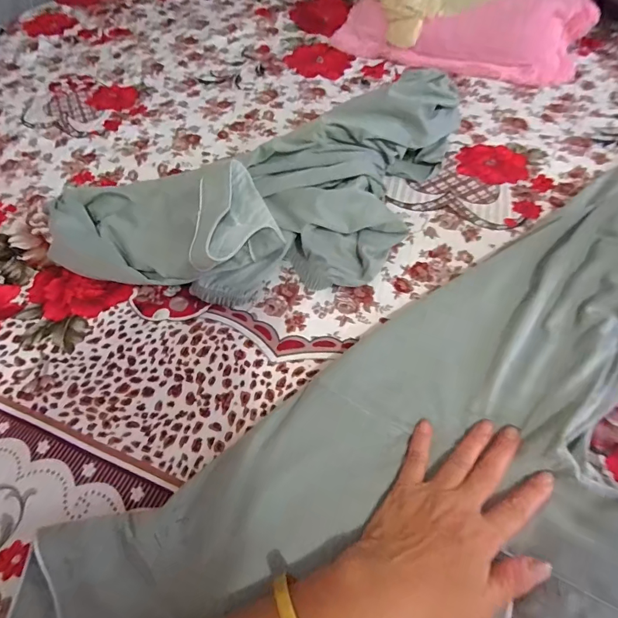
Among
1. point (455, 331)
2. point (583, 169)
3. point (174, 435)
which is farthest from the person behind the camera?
point (583, 169)

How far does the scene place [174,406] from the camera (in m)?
0.361

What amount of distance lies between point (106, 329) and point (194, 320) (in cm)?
9.2

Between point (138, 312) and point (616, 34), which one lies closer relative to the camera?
point (138, 312)

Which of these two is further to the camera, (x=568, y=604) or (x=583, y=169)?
(x=583, y=169)

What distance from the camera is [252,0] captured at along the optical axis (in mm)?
804

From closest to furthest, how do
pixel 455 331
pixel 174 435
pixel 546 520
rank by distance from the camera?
pixel 546 520
pixel 174 435
pixel 455 331

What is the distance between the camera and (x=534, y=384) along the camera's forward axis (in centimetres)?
35.0

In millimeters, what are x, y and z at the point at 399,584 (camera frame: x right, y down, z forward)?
(57, 174, 258)

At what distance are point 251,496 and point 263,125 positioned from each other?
18.96 inches

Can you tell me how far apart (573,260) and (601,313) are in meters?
0.057

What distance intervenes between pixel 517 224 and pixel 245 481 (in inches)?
15.27

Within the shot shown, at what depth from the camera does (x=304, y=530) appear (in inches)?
11.89

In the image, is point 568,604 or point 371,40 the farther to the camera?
point 371,40

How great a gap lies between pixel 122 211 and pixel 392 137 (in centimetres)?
31.3

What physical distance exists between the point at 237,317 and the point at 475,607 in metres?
0.292

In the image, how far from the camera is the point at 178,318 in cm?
40.8

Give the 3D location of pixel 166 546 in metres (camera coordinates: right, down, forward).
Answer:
(-0.101, 0.167, 0.288)

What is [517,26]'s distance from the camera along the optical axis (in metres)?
0.569

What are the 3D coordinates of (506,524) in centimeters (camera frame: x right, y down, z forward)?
(14.0, 15.3, 29.0)

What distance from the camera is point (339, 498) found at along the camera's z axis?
30.8cm

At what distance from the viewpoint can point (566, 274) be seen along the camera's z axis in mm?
390

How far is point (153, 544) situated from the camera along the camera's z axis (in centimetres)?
28.7
